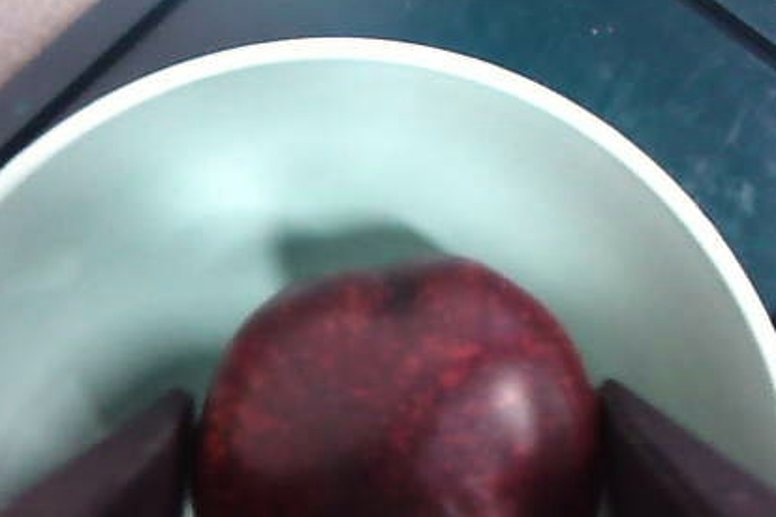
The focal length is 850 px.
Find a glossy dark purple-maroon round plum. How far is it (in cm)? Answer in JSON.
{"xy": [397, 480], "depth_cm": 9.7}
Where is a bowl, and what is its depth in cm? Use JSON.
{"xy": [93, 279], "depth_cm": 13.9}
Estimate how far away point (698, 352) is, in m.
0.123
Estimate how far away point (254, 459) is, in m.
0.102
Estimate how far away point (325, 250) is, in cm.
16.2
